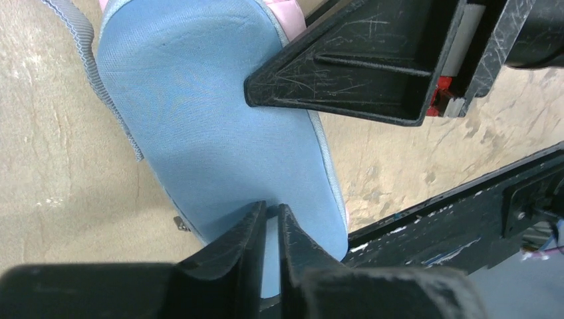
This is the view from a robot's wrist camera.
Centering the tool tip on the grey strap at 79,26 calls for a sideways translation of 0.088 meters left.
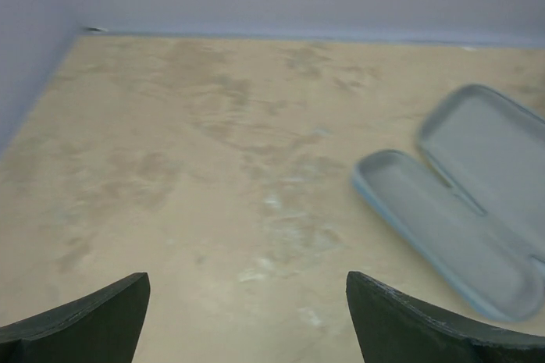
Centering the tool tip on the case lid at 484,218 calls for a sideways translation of 0.220 meters right.
